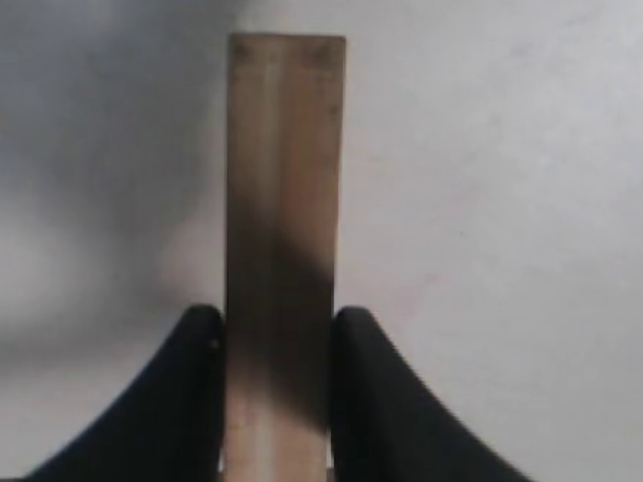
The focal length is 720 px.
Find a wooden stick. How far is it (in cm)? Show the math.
Pixel: (286, 79)
Edges: (226, 293), (331, 295)
Apparent size = sqrt((331 - 226)^2 + (295 - 293)^2) = 105 px
Physical size: about 1.5 cm
Distance = focal length * physical size / apparent size = 720 * 1.5 / 105 = 10.3 cm
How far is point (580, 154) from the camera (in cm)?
13.9
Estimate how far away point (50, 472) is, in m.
0.068
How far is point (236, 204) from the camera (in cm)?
9.8
